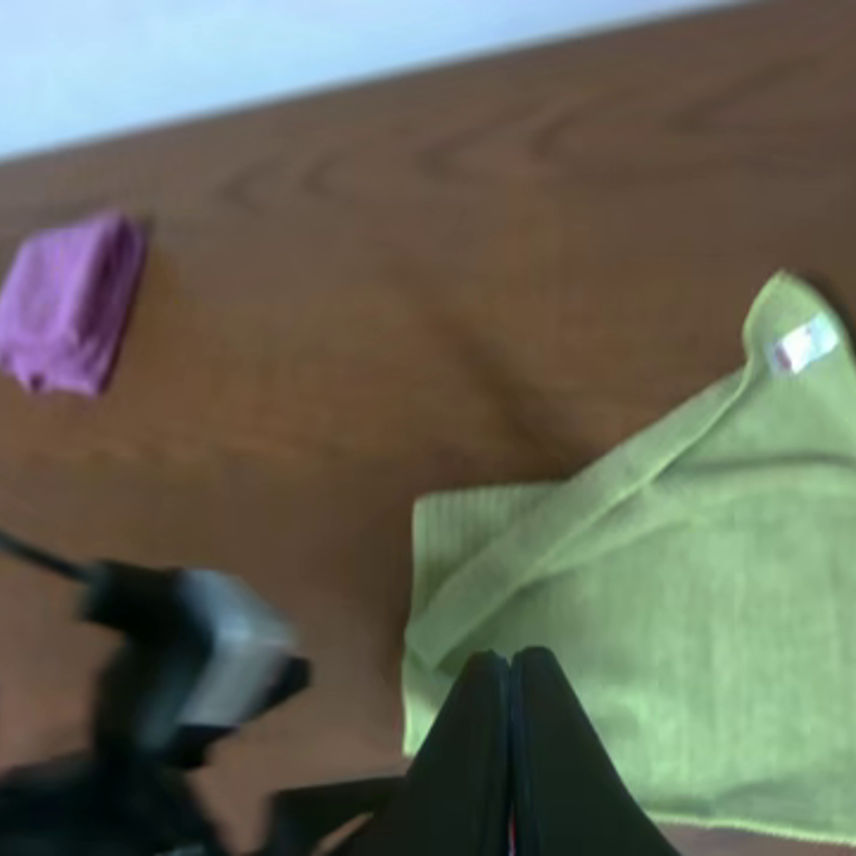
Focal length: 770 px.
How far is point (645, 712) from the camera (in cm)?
40.1
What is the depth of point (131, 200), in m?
0.721
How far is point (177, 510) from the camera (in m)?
0.565
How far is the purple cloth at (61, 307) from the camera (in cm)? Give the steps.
Actual span ≈ 15.5 cm
Opposite edges: (35, 391), (89, 219)
Span in pixels = √((89 - 35)² + (391 - 219)²) = 180 px
Depth = focal length × actual span / span in pixels = 770 × 15.5 / 180 = 66.3 cm
